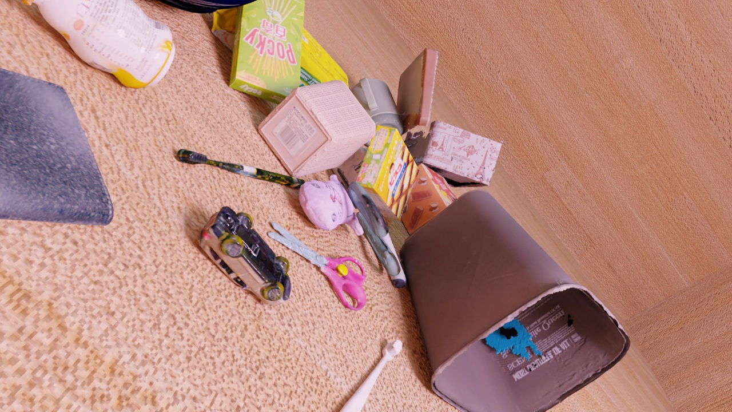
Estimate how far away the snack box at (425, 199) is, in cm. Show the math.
Edges: (401, 221), (448, 184)
Actual size across the view ≈ 10.0 cm
Size in pixels = √((448 - 401)² + (221 - 184)²) = 60 px
Focal length ≈ 520 px
Depth = focal length × actual size / size in pixels = 520 × 10.0 / 60 = 86.7 cm
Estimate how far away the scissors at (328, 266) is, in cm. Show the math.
Edges: (271, 222), (363, 306)
Actual size across the view ≈ 12.5 cm
Size in pixels = √((363 - 271)² + (306 - 222)²) = 125 px
Depth = focal length × actual size / size in pixels = 520 × 12.5 / 125 = 52.0 cm
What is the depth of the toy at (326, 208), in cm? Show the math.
Edges: (330, 175), (360, 235)
Actual size across the view ≈ 7.7 cm
Size in pixels = √((360 - 330)² + (235 - 175)²) = 67 px
Depth = focal length × actual size / size in pixels = 520 × 7.7 / 67 = 59.8 cm
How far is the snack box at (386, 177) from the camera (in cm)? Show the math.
Edges: (401, 136), (375, 203)
Actual size across the view ≈ 10.1 cm
Size in pixels = √((401 - 375)² + (203 - 136)²) = 72 px
Depth = focal length × actual size / size in pixels = 520 × 10.1 / 72 = 72.9 cm
